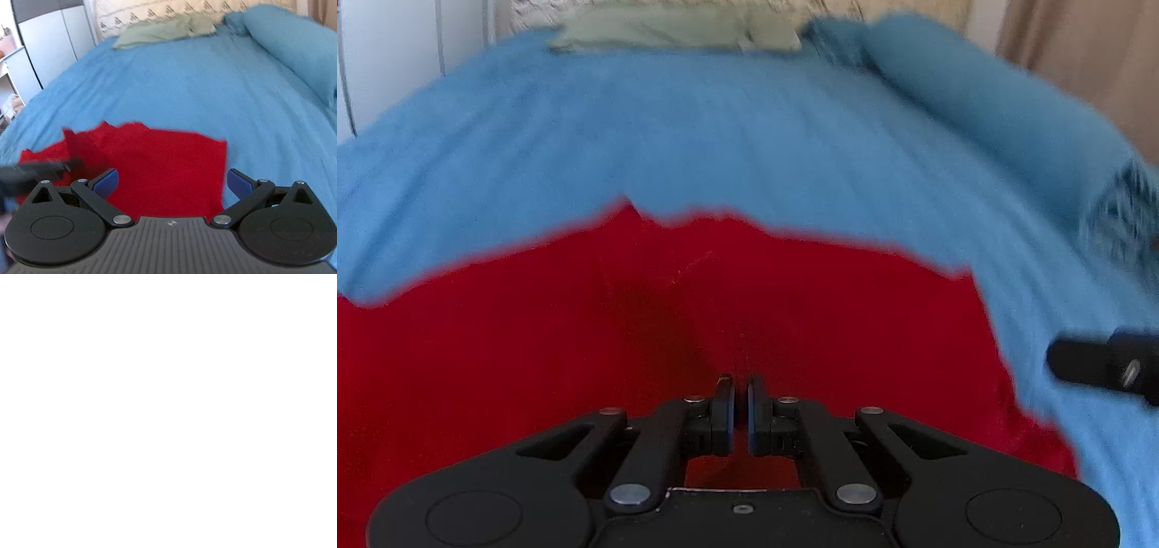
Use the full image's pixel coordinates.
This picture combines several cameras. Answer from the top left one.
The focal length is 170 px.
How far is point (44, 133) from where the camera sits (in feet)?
1.55

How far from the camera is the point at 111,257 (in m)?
0.04

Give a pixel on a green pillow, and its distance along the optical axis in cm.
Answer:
(164, 31), 92.4 cm

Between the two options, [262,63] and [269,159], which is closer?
[269,159]

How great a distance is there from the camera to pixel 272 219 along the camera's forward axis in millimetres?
52

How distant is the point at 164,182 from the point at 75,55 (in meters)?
1.47

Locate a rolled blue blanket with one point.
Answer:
[295,45]

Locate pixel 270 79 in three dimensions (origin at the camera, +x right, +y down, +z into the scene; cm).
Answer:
(32.9, -18.7, 45.8)

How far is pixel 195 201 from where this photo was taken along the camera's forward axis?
238mm

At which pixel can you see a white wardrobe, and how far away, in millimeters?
(50,38), 880 millimeters

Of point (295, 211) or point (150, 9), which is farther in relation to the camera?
point (150, 9)

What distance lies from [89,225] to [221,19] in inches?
57.77

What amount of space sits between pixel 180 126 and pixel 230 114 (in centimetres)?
12.2

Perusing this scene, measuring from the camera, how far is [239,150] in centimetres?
29.5

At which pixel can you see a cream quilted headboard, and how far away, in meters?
(192,6), 1.056 meters

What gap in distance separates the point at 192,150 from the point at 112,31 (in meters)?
1.39

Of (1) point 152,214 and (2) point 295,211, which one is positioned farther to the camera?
(1) point 152,214

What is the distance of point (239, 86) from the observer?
1.509 ft

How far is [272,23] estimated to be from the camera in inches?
19.80

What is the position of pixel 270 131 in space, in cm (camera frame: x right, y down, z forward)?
(21.3, -1.1, 31.0)

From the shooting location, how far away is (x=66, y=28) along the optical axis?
40.80 inches
